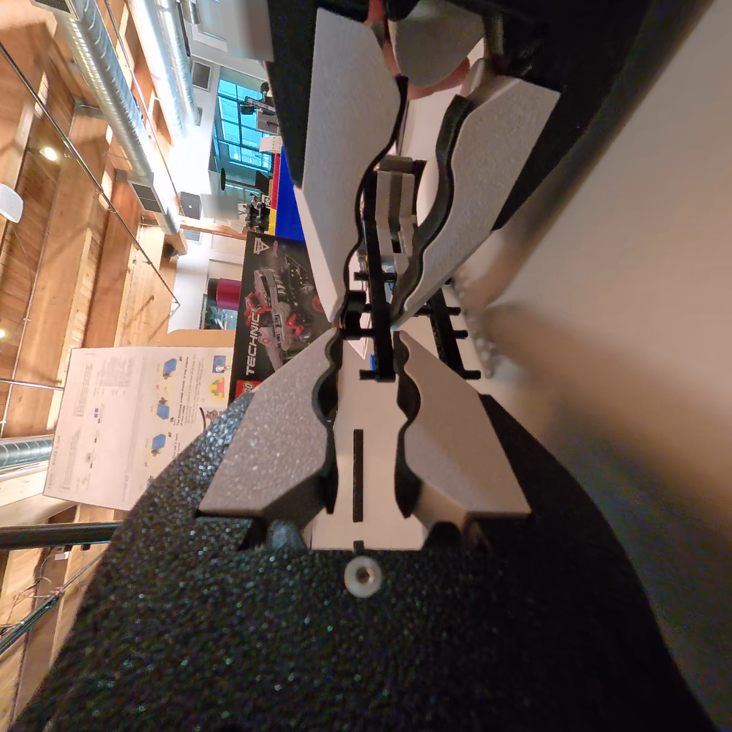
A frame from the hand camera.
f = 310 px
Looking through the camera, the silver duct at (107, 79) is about 3.235 m away.
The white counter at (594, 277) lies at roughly 0.100 m from the camera.
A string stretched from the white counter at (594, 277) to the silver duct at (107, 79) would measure 5.157 m.
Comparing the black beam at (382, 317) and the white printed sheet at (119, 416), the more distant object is the white printed sheet.
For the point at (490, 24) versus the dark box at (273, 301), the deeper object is the dark box at (273, 301).
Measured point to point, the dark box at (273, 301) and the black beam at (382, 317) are 0.327 m apart.
